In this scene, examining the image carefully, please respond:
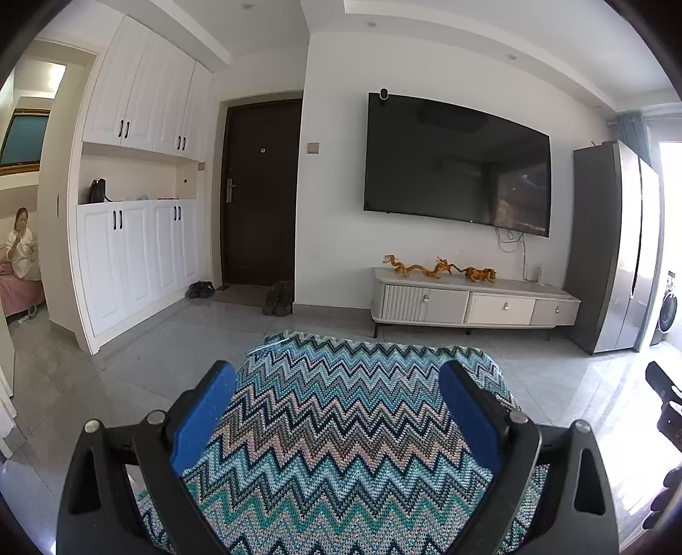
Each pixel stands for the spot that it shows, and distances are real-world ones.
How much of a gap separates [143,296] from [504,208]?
286.3 cm

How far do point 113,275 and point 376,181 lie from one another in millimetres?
1943

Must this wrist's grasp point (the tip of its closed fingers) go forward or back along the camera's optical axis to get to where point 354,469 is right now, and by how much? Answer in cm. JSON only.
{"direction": "forward", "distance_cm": 17.8}

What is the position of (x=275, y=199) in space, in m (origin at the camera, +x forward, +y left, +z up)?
(2.421, 0.605, 0.860)

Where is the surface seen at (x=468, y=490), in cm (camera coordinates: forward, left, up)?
(25.1, -18.5, -28.5)

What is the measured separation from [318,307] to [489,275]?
1.320m

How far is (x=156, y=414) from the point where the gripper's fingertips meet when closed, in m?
0.090

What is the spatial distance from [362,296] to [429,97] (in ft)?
5.335

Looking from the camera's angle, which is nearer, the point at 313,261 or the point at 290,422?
the point at 290,422

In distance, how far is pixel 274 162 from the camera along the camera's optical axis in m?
2.330

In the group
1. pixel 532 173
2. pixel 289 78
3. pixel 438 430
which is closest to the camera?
pixel 438 430

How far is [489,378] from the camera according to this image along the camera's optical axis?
51.6cm

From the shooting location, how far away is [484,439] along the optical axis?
69mm

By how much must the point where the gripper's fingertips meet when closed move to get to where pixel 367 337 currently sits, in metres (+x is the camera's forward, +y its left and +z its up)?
(1.584, -0.198, -0.293)

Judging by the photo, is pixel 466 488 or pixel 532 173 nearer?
pixel 466 488

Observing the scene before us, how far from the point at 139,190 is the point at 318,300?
1.841m

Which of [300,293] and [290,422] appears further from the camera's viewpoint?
[300,293]

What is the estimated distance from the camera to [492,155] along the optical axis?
150.8 cm

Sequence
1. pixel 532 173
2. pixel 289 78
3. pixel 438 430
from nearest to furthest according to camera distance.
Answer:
pixel 438 430, pixel 532 173, pixel 289 78

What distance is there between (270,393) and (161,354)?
1288mm

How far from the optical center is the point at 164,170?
1.931 meters

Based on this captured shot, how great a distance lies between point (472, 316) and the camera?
1.625 metres

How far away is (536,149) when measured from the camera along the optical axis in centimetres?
142.3

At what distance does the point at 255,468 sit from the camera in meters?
0.294

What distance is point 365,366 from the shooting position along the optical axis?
0.579 metres

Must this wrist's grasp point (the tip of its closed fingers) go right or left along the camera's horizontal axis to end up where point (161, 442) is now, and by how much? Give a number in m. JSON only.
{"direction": "left", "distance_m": 0.056}

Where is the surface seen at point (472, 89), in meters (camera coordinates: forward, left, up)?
(1.411, -1.060, 1.560)
